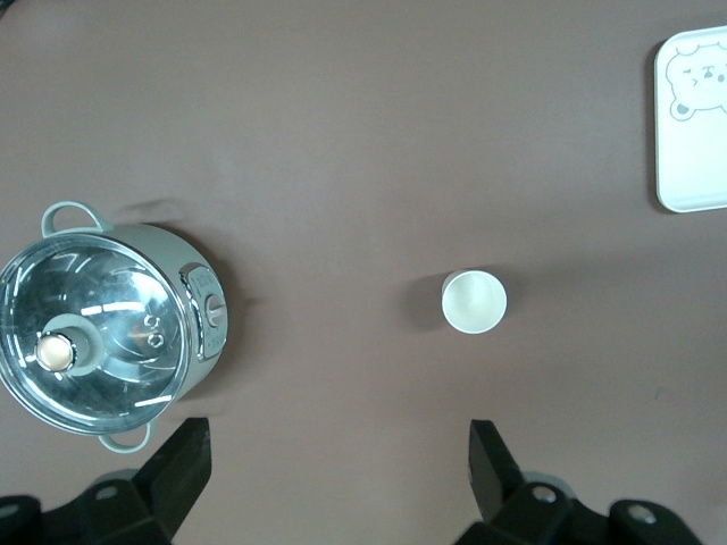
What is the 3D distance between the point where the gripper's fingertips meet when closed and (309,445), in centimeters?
53.6

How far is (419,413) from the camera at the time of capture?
2.112 feet

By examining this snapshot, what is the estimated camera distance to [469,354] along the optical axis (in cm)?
62.6

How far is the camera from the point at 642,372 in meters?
0.619

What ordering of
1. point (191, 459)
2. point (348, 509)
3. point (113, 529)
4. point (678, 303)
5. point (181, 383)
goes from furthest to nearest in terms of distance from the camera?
point (348, 509), point (678, 303), point (181, 383), point (191, 459), point (113, 529)

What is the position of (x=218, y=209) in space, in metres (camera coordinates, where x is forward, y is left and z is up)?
(0.609, 0.206, 0.094)

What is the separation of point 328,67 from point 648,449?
70.1 centimetres

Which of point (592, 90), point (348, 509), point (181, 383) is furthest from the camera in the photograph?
point (348, 509)

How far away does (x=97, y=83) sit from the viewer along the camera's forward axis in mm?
589

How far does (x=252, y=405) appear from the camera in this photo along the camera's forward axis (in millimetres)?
653

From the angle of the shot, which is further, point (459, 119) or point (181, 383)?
point (459, 119)

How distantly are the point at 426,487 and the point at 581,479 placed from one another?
0.229 m

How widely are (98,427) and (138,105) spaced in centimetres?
42.0

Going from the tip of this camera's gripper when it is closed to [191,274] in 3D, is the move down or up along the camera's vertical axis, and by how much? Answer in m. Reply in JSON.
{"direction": "up", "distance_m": 0.066}

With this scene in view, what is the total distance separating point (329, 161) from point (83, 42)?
36.4 cm

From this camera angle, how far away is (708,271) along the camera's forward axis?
0.593m

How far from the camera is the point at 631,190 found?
580mm

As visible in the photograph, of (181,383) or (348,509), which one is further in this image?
(348,509)

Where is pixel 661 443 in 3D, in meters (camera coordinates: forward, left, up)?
(0.634, -0.428, -0.241)

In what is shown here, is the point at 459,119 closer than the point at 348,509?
Yes

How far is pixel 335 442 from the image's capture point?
65.7 centimetres

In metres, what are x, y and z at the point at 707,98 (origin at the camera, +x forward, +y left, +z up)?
(0.556, -0.432, 0.228)

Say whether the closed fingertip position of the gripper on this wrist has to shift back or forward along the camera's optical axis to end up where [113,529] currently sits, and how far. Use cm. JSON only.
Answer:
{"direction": "back", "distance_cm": 7.0}

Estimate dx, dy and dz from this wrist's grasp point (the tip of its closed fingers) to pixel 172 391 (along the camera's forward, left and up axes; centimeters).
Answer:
(35.6, 22.1, -7.3)

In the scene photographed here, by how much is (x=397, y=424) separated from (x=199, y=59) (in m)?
0.575

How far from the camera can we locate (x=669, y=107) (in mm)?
559

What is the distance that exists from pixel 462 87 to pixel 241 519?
2.338 ft
